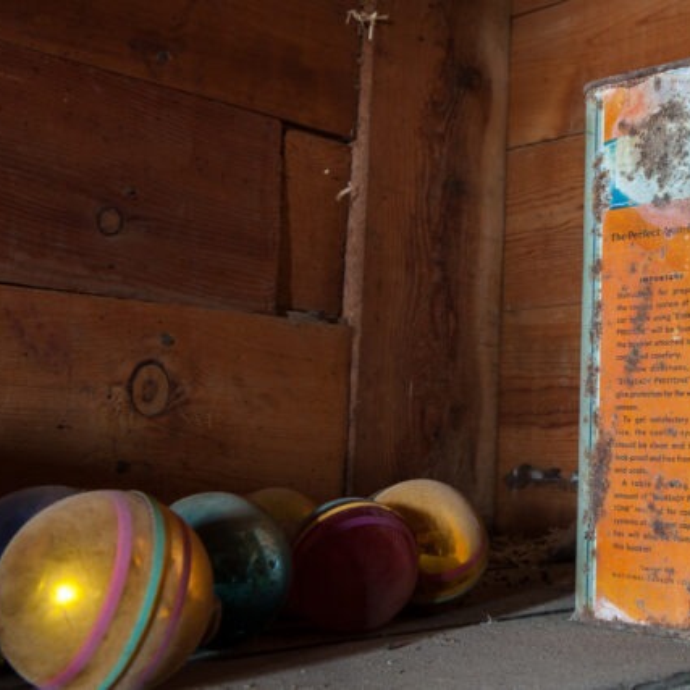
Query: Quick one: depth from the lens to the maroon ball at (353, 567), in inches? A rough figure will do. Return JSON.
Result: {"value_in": 27}
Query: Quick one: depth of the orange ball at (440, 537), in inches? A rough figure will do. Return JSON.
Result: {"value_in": 29}
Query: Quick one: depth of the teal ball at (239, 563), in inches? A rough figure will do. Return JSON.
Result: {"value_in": 26}
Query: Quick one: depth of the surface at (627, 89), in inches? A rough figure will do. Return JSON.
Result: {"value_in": 28}
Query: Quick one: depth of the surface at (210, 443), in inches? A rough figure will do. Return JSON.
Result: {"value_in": 34}
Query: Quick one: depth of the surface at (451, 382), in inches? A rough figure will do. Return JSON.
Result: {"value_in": 39}
